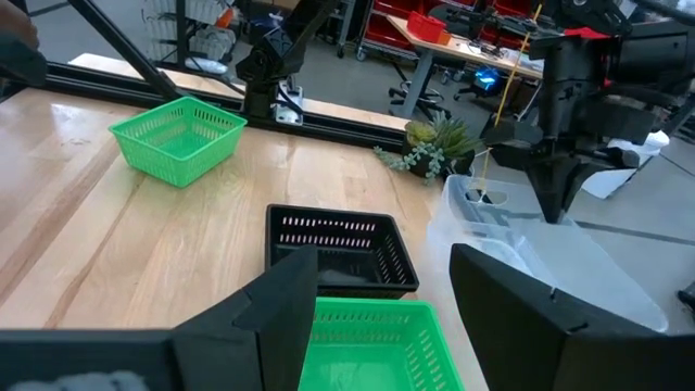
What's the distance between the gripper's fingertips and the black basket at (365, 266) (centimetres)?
33 centimeters
